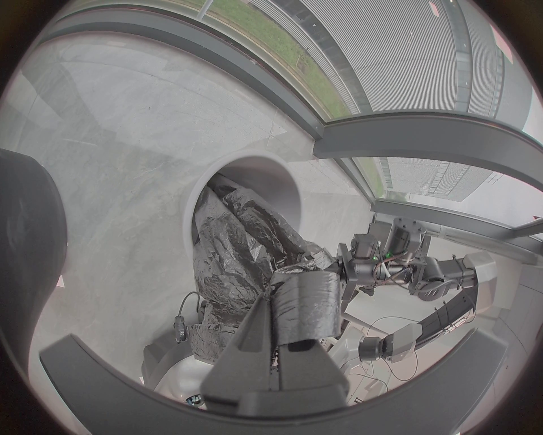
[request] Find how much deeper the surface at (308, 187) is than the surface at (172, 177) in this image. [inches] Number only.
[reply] 14.7
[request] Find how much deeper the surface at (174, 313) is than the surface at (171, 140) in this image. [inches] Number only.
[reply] 2.9
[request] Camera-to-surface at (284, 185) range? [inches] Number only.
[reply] 11.4
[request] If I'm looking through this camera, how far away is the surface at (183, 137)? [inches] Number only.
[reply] 12.4
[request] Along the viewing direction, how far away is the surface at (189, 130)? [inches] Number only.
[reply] 12.6
